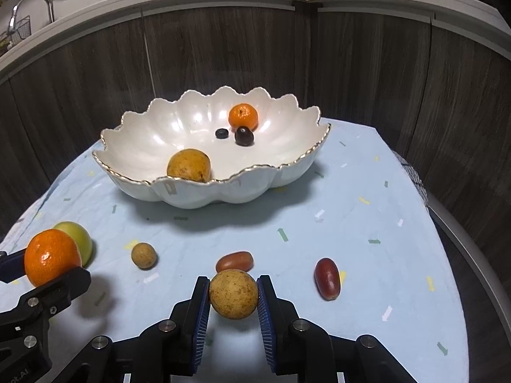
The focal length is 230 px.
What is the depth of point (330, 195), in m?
0.24
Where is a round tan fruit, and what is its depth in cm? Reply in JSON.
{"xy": [234, 293], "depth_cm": 10.4}
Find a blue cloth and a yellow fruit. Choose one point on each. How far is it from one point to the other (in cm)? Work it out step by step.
Blue cloth: at (358, 191), depth ≈ 23.7 cm
Yellow fruit: at (189, 165), depth ≈ 22.2 cm
Gap in the image plane ≈ 19.4 cm
Depth gap = 23.7 - 22.2 = 1.5 cm
Total distance = sqrt(gap in the image plane^2 + depth gap^2) = sqrt(19.4^2 + 1.5^2) = 19.5 cm
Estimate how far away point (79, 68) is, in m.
0.36
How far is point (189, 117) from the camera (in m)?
0.35
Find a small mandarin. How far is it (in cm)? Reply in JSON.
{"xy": [243, 116], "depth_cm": 31.5}
